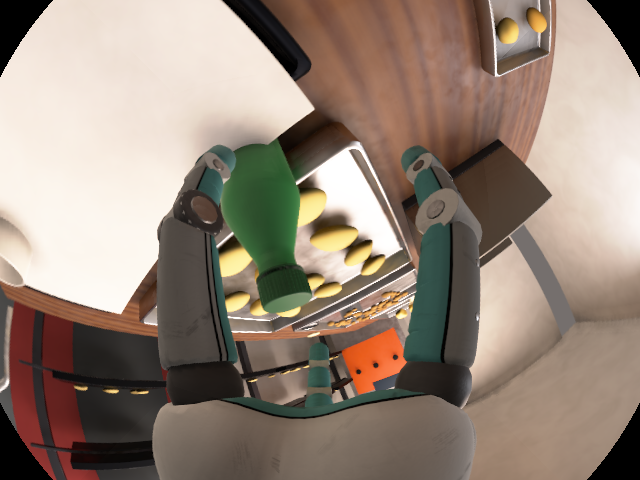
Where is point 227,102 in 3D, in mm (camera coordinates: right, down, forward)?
(-68, -101, 127)

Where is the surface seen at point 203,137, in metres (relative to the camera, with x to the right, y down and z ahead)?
(-0.093, -0.082, 0.142)

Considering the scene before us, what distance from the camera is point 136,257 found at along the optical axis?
0.21 meters

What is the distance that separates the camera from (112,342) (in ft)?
2.95

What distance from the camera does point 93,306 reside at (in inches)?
9.45

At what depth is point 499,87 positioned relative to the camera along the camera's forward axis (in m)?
0.22

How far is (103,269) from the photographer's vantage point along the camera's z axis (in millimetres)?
193

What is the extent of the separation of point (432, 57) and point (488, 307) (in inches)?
138.55

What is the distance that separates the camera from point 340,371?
3233mm

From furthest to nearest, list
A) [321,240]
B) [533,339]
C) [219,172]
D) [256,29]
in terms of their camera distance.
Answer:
[533,339], [321,240], [256,29], [219,172]

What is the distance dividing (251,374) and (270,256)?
151.8cm

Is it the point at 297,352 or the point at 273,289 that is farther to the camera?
the point at 297,352

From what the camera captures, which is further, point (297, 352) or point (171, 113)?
point (297, 352)

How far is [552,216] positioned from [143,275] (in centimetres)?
371.4

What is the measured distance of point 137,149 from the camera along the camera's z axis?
0.12m

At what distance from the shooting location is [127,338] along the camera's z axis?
3.379ft

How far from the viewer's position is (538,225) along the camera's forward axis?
2092 millimetres

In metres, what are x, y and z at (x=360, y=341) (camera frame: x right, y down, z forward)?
(0.511, 1.281, 2.494)

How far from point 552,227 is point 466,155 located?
3264 millimetres

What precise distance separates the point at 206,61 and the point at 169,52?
0.03 m

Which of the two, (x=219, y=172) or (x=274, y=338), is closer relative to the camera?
(x=219, y=172)

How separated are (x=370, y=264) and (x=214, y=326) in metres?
0.54

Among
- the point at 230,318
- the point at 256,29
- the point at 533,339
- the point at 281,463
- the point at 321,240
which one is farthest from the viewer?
the point at 533,339
